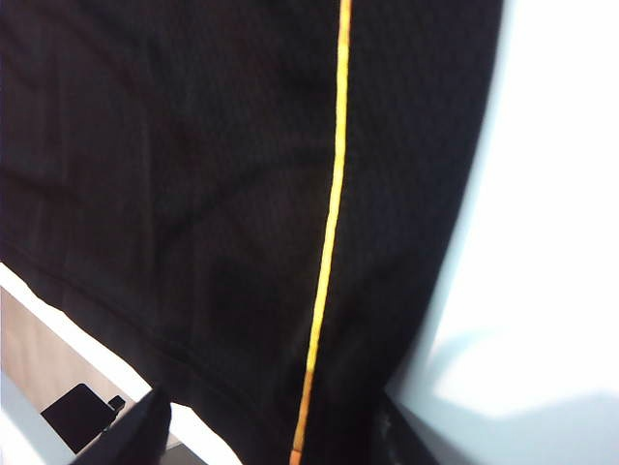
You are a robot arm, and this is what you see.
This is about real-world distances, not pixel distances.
Straight-line distance, point [438, 431] to point [426, 217]? Answer in a sentence.
=> The Euclidean distance from point [438, 431] to point [426, 217] measures 4.6 cm.
How far is point [336, 62] away from point [416, 339]? Answer in a sentence.
=> The distance from point [336, 62] to point [416, 339] is 6.1 cm.
Distance of point [438, 431] from the lens? Answer in a sentence.
=> The distance from the camera to point [438, 431] comes out to 9.5 cm.
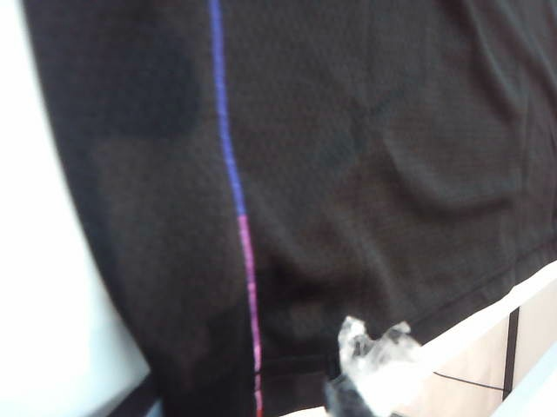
Straight-line distance, point [305, 246] to point [20, 89]? Answer in a sentence.
=> The Euclidean distance from point [305, 246] to point [20, 89] measures 8.2 cm.
How far is point [97, 377] away from point [346, 155]? Answer in a sentence.
=> The distance from point [97, 377] to point [346, 155] is 9.5 cm.
Distance of point [305, 246] from the lens? Answer in a sentence.
=> The distance from the camera to point [305, 246] comes out to 12.4 cm.
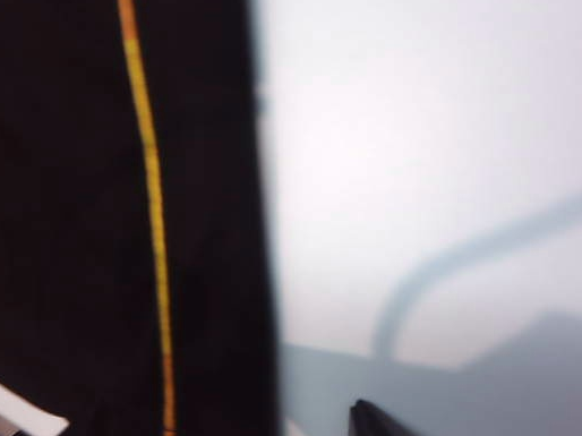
Straight-line distance, point [82, 66] to point [67, 251]? Answer in a sentence.
=> The Euclidean distance from point [82, 66] to point [67, 251] measures 5.7 cm.
How far is point [476, 206] away from point [537, 333]? Answer in a sentence.
=> The distance from point [476, 206] to point [537, 333] is 2.4 cm.
Distance of point [24, 224] from the lens? Answer in a sentence.
=> The distance from the camera to point [24, 224] comes out to 16.8 cm.
